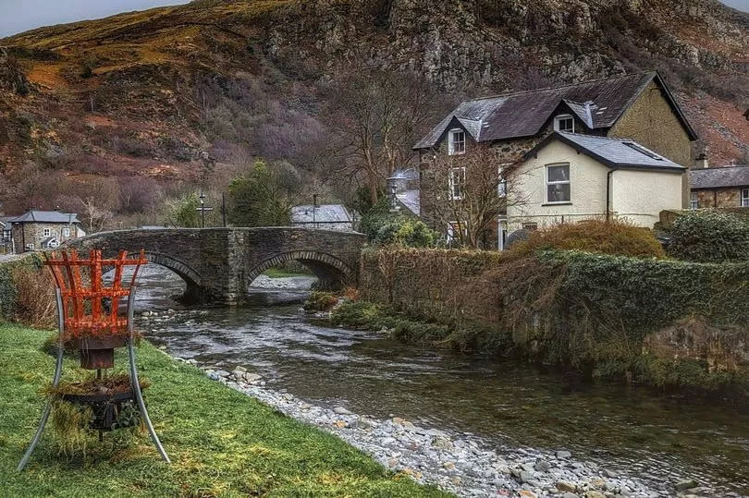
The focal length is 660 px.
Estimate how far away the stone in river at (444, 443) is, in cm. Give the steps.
Opposite edges: (431, 441), (454, 446)
Actual size: about 36.1 cm
Apparent size = sqrt((454 - 431)^2 + (446 - 441)^2) = 24 px
Depth = focal length * actual size / apparent size = 660 * 36.1 / 24 = 992.8 cm
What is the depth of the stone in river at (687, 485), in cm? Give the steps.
Opposite edges: (674, 488), (697, 482)
Actual size: about 31.3 cm
Apparent size = sqrt((697 - 674)^2 + (488 - 482)^2) = 24 px
Depth = focal length * actual size / apparent size = 660 * 31.3 / 24 = 860.8 cm
